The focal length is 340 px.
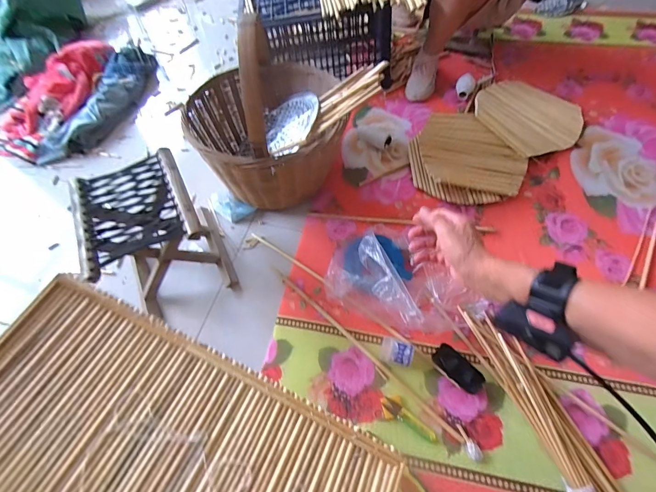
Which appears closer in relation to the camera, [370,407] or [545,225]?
[370,407]

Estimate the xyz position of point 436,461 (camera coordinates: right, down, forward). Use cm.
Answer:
(20.6, 40.8, 64.7)

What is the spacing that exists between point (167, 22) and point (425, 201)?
1366 millimetres

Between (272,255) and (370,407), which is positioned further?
(272,255)

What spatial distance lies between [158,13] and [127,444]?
1.80 m

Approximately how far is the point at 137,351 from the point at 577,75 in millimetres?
1420

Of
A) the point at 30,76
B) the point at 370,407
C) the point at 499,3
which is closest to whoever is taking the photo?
the point at 370,407

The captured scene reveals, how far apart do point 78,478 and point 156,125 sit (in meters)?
1.10

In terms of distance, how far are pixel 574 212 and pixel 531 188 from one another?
0.390 ft

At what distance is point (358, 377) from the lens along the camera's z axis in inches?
28.53

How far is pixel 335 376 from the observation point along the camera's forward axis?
720mm

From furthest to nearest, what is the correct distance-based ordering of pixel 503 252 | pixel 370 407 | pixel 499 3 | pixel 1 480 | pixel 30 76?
pixel 30 76
pixel 499 3
pixel 503 252
pixel 370 407
pixel 1 480

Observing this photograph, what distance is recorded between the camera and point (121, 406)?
0.34 meters

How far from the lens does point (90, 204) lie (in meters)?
0.69

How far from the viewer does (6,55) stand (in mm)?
1251

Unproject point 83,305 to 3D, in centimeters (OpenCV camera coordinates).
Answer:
(-27.6, 6.7, 38.4)

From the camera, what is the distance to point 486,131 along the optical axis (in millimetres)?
999

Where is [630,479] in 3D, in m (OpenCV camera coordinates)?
(0.556, 0.430, 0.628)

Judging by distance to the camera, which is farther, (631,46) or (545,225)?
(631,46)

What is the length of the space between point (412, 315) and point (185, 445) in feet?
1.59

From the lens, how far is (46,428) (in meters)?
0.33

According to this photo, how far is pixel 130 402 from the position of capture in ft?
1.14

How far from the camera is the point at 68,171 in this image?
3.351 ft
